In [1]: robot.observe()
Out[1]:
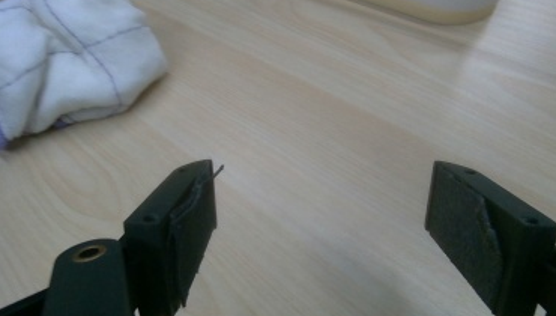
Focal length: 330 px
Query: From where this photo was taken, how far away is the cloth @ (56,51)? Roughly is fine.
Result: 20 cm
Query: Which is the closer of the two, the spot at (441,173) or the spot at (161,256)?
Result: the spot at (161,256)
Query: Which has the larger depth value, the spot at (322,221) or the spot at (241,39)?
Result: the spot at (241,39)
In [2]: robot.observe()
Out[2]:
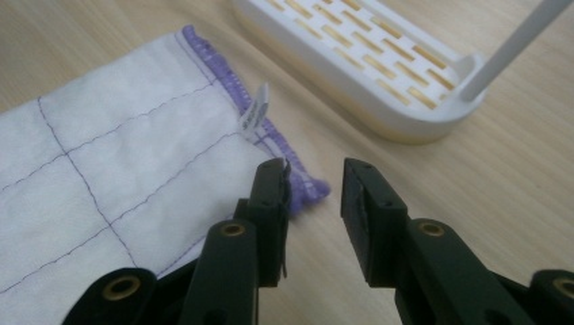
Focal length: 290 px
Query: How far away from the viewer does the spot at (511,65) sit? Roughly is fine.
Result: 18 cm
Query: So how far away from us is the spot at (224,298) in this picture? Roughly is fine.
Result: 5 cm
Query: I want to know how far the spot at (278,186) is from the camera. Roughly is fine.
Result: 8 cm
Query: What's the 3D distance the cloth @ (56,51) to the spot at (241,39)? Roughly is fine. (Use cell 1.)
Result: 12 cm
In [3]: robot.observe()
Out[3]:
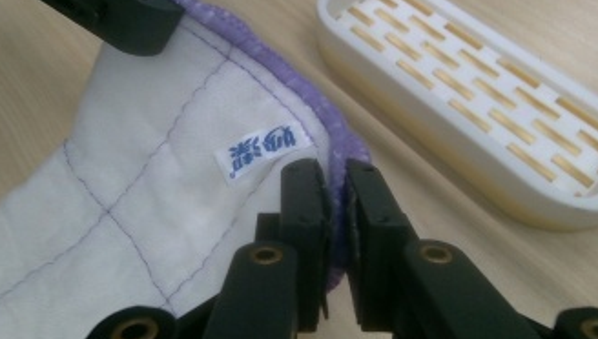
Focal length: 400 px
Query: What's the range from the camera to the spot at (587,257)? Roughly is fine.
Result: 16 cm
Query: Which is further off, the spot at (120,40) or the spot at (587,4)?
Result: the spot at (587,4)
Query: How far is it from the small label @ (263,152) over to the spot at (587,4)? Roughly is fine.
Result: 22 cm
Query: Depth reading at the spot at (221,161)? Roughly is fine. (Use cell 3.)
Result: 12 cm
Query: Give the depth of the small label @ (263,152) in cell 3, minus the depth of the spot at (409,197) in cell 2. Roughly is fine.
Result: -4 cm
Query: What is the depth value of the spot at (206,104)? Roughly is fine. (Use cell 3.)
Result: 12 cm
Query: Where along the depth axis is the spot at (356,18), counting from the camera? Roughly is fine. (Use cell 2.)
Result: 18 cm
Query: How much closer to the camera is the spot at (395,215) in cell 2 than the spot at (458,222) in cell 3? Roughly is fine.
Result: 10 cm
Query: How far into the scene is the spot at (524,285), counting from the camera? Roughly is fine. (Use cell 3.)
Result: 16 cm
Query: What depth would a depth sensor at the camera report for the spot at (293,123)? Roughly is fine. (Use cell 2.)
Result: 17 cm
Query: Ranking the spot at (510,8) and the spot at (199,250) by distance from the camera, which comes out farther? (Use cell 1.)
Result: the spot at (510,8)
